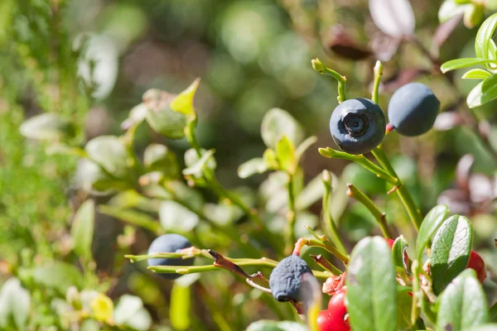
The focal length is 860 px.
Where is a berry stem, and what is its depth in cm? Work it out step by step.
Location: (328, 214)
Edges: (323, 171), (342, 252)
Apparent size = sqrt((342 - 323)**2 + (252 - 171)**2) = 83 px
True size ~ 1.3 cm
Distance from the camera = focal length * true size / apparent size = 860 * 1.3 / 83 = 13.5 cm
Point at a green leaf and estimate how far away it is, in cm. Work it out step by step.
Location: (450, 251)
Edges: (436, 294), (461, 216)
Apparent size = sqrt((461 - 436)**2 + (294 - 216)**2) = 82 px
True size ~ 1.1 cm
Distance from the camera = focal length * true size / apparent size = 860 * 1.1 / 82 = 11.5 cm
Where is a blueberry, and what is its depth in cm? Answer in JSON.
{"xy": [358, 126], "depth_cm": 11.8}
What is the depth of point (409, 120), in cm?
13.3
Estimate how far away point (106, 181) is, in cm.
17.5
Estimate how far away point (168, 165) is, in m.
0.172
